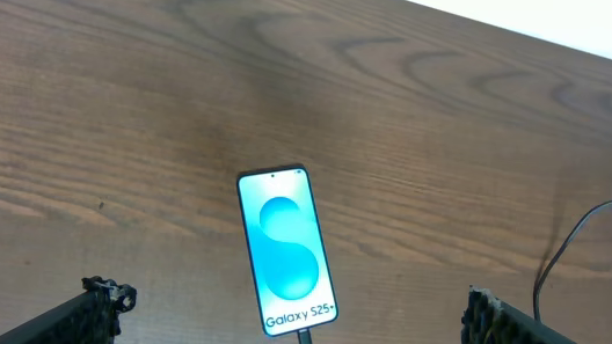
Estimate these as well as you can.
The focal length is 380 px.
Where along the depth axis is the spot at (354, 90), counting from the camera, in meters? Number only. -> 0.460
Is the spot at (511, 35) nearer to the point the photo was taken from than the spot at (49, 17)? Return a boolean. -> False
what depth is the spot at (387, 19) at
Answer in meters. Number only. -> 0.508
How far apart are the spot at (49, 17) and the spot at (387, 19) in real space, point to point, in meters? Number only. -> 0.397
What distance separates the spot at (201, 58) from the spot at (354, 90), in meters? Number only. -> 0.182
